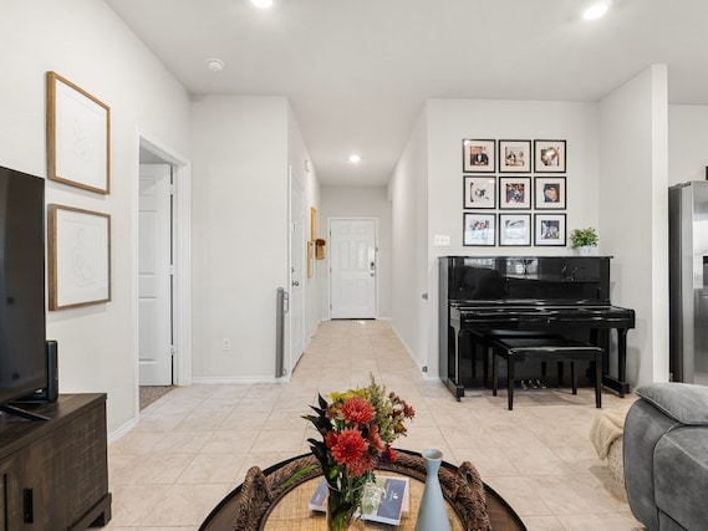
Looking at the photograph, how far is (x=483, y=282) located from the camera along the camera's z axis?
3360mm

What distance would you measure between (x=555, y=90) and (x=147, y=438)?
13.8ft

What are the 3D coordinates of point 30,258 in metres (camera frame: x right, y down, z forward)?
(-1.18, -0.03, 1.47)

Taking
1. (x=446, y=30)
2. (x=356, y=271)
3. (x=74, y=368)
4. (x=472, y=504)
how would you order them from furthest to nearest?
(x=356, y=271), (x=446, y=30), (x=74, y=368), (x=472, y=504)

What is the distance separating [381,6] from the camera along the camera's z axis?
240cm

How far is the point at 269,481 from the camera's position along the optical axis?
1179 millimetres

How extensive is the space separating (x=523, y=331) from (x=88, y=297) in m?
3.23

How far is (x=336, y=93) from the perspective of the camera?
364 centimetres

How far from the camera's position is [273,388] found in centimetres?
346

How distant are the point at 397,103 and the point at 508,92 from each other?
102cm

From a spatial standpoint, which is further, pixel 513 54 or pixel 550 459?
pixel 513 54

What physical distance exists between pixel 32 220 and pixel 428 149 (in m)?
3.02

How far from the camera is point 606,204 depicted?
3.57 metres

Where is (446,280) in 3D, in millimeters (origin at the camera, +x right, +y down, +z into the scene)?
(812, 131, 3458)

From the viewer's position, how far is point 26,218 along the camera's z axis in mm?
1450

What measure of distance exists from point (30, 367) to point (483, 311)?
276cm

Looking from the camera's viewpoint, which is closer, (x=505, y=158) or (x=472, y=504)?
(x=472, y=504)

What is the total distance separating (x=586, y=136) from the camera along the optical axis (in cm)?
372

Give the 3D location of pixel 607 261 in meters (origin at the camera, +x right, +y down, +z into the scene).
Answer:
(2.19, -0.03, 3.36)

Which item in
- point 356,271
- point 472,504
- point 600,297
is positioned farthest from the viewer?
point 356,271

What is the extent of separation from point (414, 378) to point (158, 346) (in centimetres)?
235

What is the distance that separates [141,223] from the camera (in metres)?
3.54
